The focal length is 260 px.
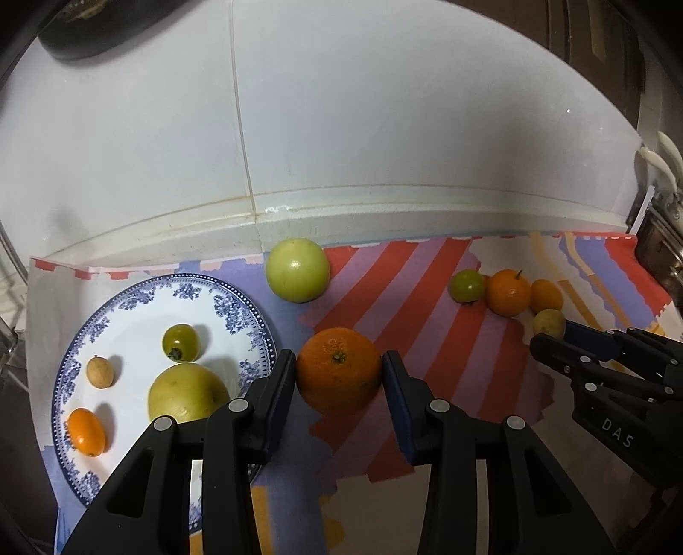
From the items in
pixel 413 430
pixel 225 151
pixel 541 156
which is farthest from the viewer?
pixel 541 156

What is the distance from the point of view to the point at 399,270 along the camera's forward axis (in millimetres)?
225

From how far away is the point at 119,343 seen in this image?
162 millimetres

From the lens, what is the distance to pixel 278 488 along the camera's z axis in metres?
0.11

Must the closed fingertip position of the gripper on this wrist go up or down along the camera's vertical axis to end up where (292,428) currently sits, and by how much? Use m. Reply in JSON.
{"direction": "down", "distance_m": 0.045}

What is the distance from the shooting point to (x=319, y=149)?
0.614 ft

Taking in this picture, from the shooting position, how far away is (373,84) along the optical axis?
5.99 inches

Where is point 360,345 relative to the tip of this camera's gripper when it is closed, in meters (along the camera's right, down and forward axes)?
(0.010, -0.010, -0.017)

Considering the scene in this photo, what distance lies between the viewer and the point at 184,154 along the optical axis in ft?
0.54

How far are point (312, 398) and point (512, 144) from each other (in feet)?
0.93

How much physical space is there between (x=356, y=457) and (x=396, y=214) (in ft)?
0.64

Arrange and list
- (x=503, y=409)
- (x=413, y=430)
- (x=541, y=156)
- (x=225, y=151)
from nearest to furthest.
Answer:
1. (x=413, y=430)
2. (x=503, y=409)
3. (x=225, y=151)
4. (x=541, y=156)

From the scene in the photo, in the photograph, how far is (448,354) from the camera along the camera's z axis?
0.17 meters

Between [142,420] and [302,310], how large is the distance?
0.15 metres

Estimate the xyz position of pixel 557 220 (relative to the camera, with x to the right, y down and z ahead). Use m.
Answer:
(0.294, -0.093, 0.252)

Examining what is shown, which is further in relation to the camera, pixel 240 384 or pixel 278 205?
pixel 278 205

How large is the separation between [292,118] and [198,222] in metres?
0.12

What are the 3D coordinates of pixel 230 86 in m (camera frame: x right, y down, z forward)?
(-0.078, -0.148, 0.135)

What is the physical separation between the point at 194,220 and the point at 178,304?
0.252 ft

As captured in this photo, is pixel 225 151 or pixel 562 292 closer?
pixel 225 151

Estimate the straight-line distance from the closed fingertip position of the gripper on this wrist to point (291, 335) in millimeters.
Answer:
59

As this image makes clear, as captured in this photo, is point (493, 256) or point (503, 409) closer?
point (503, 409)

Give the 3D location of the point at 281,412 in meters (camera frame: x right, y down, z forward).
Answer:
(-0.020, 0.044, 0.086)

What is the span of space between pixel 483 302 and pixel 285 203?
0.625 feet

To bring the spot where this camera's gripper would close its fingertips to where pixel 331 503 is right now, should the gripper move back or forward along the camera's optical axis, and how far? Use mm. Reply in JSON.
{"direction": "back", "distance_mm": 27}

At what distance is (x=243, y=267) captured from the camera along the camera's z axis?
0.22 metres

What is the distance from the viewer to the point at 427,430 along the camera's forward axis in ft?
0.23
